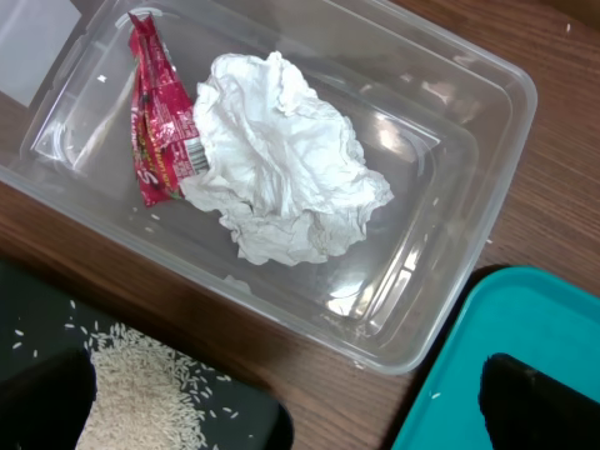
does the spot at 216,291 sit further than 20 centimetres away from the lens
yes
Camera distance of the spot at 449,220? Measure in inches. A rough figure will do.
approximately 13 inches
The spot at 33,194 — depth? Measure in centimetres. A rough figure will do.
approximately 26 centimetres
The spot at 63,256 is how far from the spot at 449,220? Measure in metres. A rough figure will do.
approximately 0.30 metres
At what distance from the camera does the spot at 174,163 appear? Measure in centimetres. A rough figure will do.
approximately 29 centimetres
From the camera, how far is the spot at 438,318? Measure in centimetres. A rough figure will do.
approximately 21 centimetres
